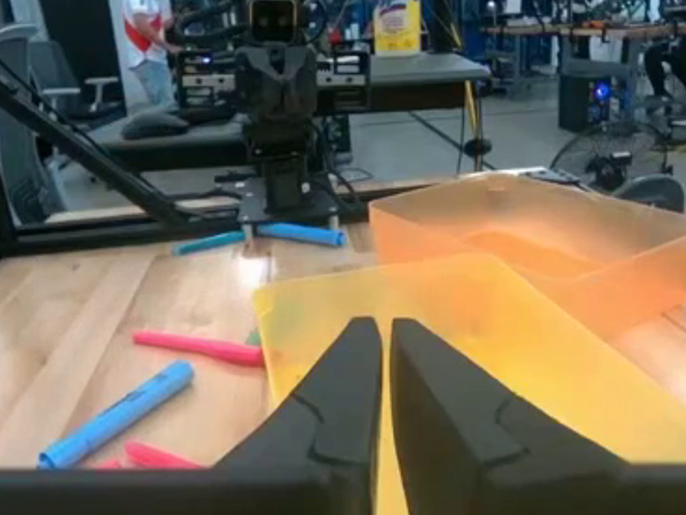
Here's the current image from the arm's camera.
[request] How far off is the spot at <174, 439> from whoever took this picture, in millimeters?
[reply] Close to 389 millimeters.
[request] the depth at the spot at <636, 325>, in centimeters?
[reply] 48.3 centimeters or so.
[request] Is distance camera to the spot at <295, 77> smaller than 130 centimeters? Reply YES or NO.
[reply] YES
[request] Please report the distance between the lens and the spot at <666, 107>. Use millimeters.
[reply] About 4760 millimeters from the camera.
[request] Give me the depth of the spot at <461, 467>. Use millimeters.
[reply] The depth is 67 millimeters.
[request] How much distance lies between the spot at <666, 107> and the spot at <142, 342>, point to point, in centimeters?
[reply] Roughly 520.1 centimeters in a straight line.
